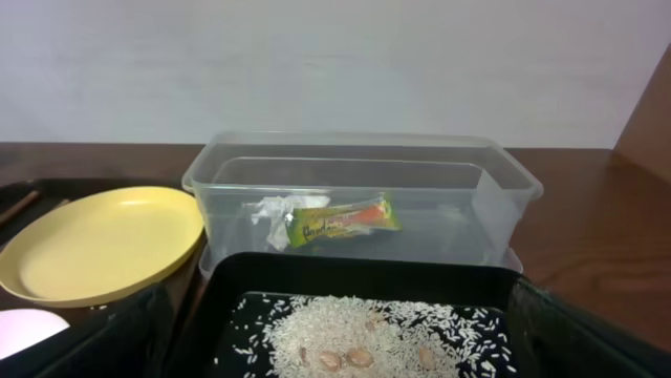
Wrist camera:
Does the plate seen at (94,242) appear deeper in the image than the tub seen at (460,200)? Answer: yes
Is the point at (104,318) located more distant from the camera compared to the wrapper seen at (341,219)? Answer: no
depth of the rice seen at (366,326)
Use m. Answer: The rice seen at (366,326) sits about 0.286 m away.
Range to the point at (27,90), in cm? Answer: Approximately 55.9 cm.
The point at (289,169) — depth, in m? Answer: Estimated at 0.405 m.
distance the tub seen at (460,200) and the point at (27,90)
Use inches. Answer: 27.3 in
